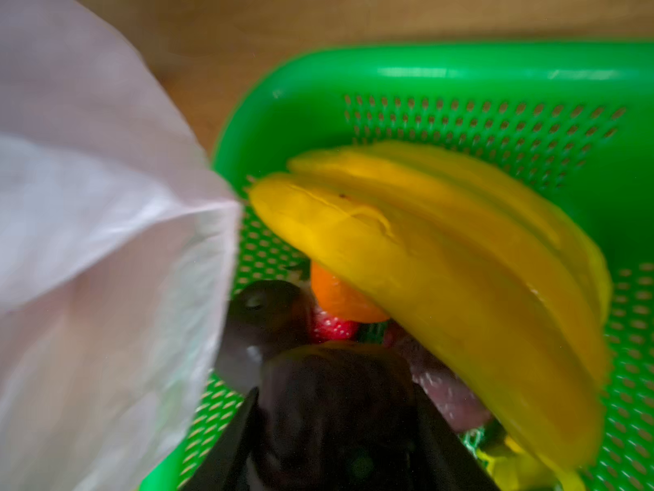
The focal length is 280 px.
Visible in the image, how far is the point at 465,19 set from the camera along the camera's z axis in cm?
21.4

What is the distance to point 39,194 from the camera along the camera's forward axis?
0.214 ft

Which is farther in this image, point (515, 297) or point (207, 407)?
point (207, 407)

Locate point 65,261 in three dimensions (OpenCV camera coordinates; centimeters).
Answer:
(-6.6, 0.4, 7.1)

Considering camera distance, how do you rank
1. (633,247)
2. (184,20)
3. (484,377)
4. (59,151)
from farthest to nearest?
(184,20) > (633,247) > (484,377) > (59,151)

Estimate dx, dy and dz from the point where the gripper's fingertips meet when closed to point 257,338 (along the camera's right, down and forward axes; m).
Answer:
(-0.036, -0.006, 0.044)

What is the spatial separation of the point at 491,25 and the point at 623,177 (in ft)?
0.484

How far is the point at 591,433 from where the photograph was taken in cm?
8.9

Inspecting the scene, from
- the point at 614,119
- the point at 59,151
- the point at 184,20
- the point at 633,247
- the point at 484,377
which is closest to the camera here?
the point at 59,151

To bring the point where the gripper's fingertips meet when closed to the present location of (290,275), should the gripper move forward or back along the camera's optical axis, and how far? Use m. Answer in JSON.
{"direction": "forward", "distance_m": 0.110}

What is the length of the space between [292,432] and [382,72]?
0.481 feet

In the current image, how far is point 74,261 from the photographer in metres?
0.072

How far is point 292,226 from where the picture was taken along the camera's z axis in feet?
0.399

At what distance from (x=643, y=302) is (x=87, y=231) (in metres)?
0.237

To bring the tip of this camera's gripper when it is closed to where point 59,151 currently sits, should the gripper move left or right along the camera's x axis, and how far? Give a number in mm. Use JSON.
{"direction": "left", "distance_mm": 65}

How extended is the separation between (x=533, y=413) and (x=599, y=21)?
9.77 inches

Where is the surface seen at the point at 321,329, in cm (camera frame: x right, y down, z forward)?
(-0.3, 4.7, 16.4)

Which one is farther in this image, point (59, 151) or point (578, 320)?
point (578, 320)

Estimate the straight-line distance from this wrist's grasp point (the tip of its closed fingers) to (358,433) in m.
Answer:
0.030

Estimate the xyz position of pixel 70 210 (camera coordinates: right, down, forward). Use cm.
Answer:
(-6.2, -0.8, 6.8)

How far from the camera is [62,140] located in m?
0.068

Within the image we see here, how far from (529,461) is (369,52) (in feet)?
0.691

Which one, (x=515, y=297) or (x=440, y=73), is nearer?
(x=515, y=297)

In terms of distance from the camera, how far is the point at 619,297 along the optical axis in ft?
0.496

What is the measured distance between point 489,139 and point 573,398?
0.386ft

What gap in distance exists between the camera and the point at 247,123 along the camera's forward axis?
0.536 ft

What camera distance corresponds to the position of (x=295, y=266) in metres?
0.204
